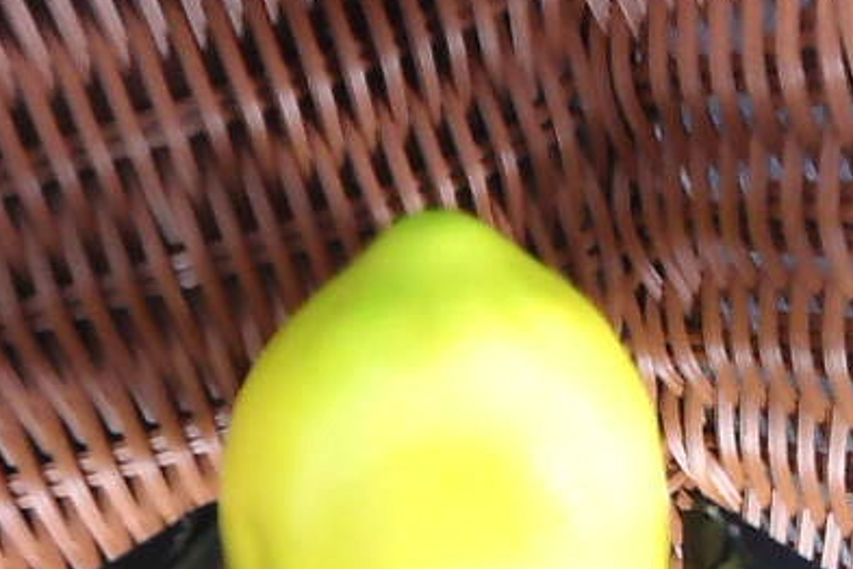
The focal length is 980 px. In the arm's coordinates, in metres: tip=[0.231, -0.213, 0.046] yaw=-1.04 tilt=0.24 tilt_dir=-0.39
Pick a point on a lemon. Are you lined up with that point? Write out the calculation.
Lemon: at (446, 530)
Going straight down, the gripper lands at: (456, 533)
Error right in the picture ≈ -0.005 m
Error up in the picture ≈ 0.012 m
Picture right, in the arm's axes = (cos(yaw), sin(yaw)) = (cos(-1.04), sin(-1.04)) = (0.506, -0.862)
Picture up, in the arm's axes = (-sin(yaw), cos(yaw)) = (0.862, 0.506)
Move = error right * picture right + error up * picture up = -0.005 * (0.506, -0.862) + 0.012 * (0.862, 0.506) = (0.008, 0.010) m
New position = tip + move = (0.231, -0.213) + (0.008, 0.010) = (0.239, -0.203) m
Length of the move = sqrt(0.008^2 + 0.010^2) = 0.013 m
Lined up (within 0.02 m)? 0.013 < 0.02, so yes
